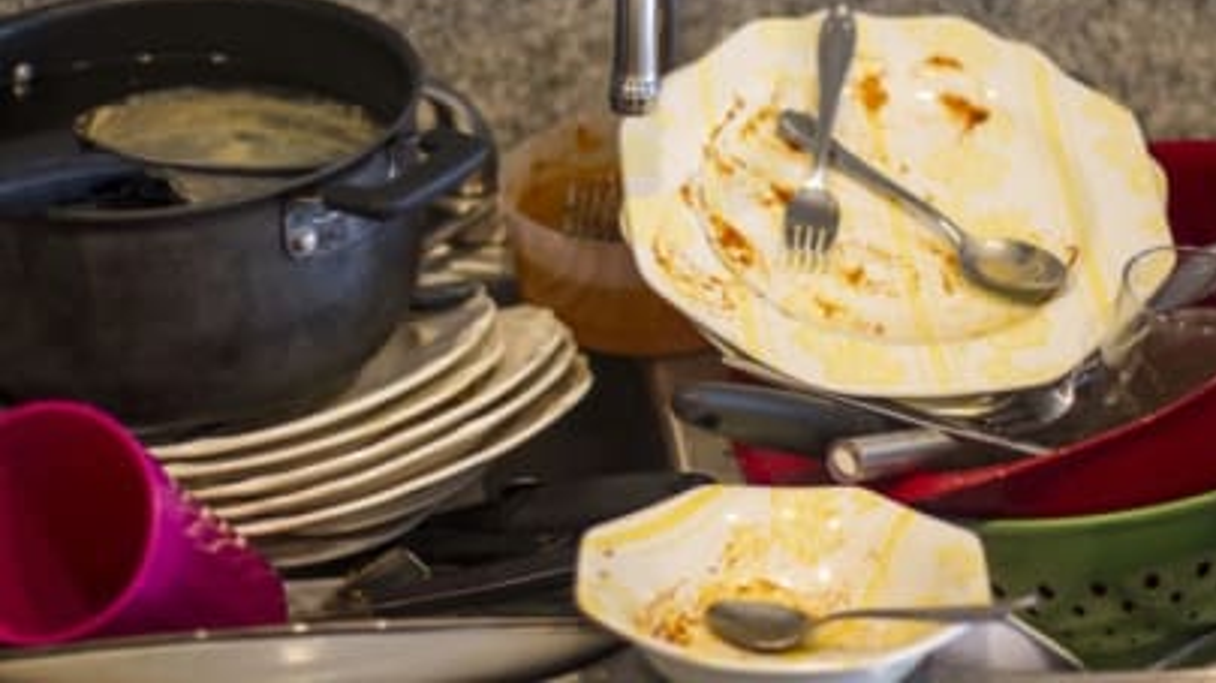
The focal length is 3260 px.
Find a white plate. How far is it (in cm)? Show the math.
Location: (880, 251)
Endpoints: (627, 191), (1163, 221)
Size in the image = √((1163 − 627)² + (221 − 191)²) = 537 px
True size ≈ 27.3 cm
Distance = focal length × true size ÷ size in the image = 3260 × 27.3 ÷ 537 = 165.7 cm
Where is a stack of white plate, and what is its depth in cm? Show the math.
Location: (389, 434)
Endpoints: (221, 516), (573, 344)
Size in the image = √((573 − 221)² + (516 − 344)²) = 392 px
True size ≈ 18.2 cm
Distance = focal length × true size ÷ size in the image = 3260 × 18.2 ÷ 392 = 151.4 cm
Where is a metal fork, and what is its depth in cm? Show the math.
Location: (814, 191)
Endpoints: (805, 266), (844, 7)
Size in the image = √((844 − 805)² + (266 − 7)²) = 262 px
True size ≈ 13.2 cm
Distance = focal length × true size ÷ size in the image = 3260 × 13.2 ÷ 262 = 164.2 cm
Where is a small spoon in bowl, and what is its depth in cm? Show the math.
Location: (799, 624)
Endpoints: (708, 627), (1030, 600)
Size in the image = √((1030 − 708)² + (627 − 600)²) = 323 px
True size ≈ 13.4 cm
Distance = focal length × true size ÷ size in the image = 3260 × 13.4 ÷ 323 = 135.2 cm
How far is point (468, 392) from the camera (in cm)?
156.1
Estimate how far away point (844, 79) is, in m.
1.706
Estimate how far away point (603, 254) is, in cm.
166.0
